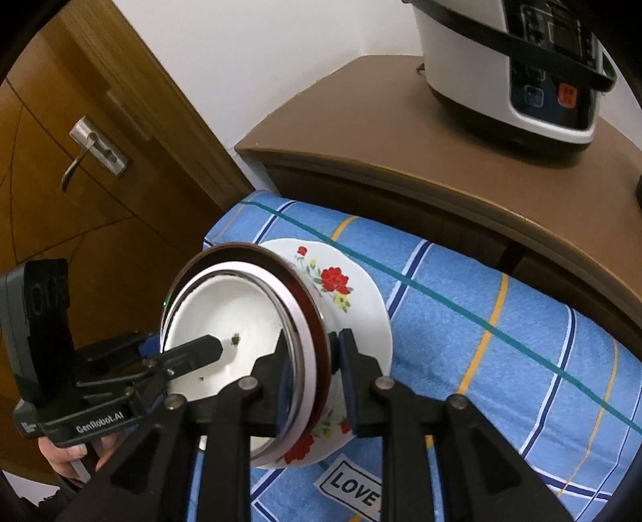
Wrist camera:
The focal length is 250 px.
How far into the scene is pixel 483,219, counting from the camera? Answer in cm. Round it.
~16 cm
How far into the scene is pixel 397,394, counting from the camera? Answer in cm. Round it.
~7 cm
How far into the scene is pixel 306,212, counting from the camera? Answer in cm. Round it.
~27 cm
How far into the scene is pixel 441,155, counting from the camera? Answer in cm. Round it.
~18 cm
